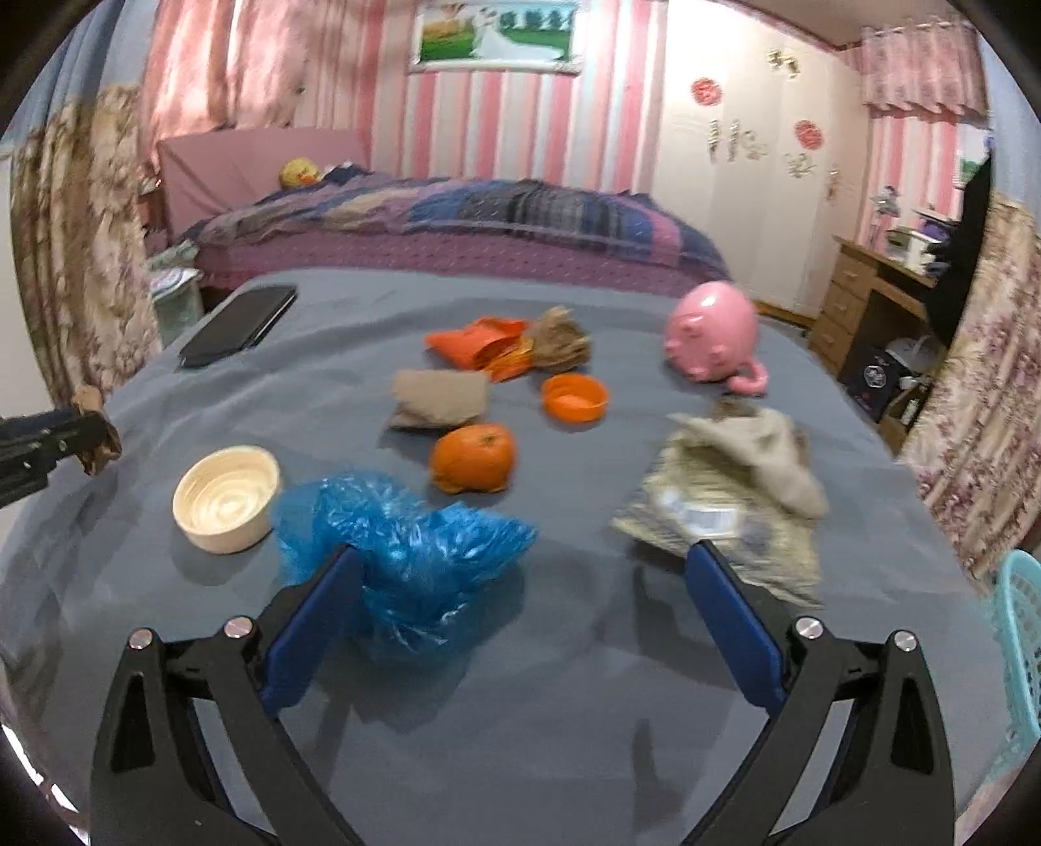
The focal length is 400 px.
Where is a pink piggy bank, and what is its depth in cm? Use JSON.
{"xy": [712, 338], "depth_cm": 27.8}
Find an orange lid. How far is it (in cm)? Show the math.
Position in the image: (576, 397)
Edges: (541, 399), (608, 399)
Apparent size = 608 - 541 = 67 px
Real size ≈ 4.4 cm
Depth = focal length · real size / apparent size = 400 · 4.4 / 67 = 26.3 cm
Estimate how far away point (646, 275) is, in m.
1.084
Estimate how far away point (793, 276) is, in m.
2.140
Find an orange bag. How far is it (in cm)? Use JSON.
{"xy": [481, 345], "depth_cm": 26.7}
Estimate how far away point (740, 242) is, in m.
2.112
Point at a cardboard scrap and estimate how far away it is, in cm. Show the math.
Position in the image: (439, 397)
Edges: (393, 400), (489, 400)
Apparent size = 489 - 393 = 96 px
Real size ≈ 5.2 cm
Depth = focal length · real size / apparent size = 400 · 5.2 / 96 = 21.7 cm
